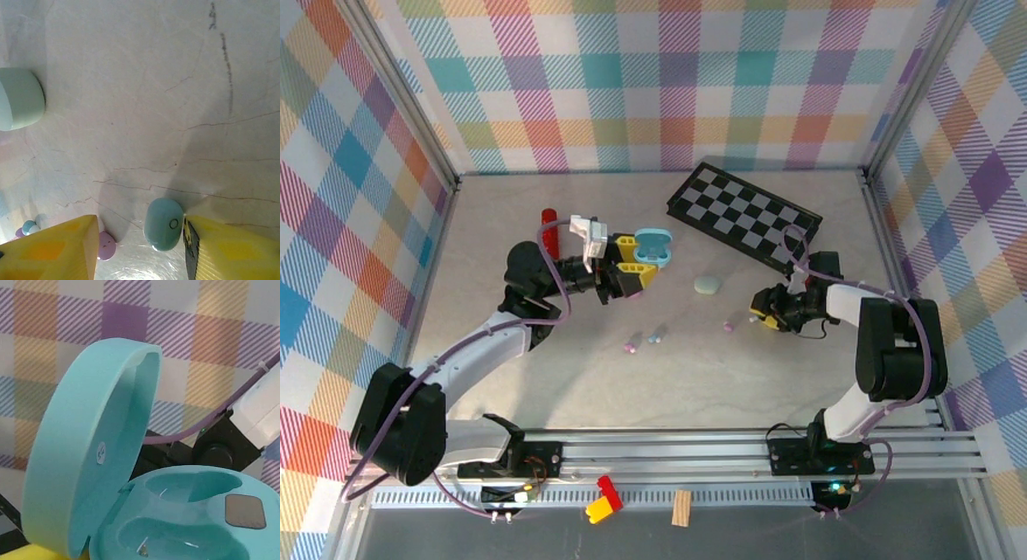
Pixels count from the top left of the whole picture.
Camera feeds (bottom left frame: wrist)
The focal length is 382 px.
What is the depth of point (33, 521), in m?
0.06
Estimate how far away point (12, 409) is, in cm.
79.3
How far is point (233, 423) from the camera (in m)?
0.39
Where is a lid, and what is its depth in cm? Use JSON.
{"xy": [87, 448], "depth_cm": 5.8}
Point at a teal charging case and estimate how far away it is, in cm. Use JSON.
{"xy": [194, 554], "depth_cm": 7.3}
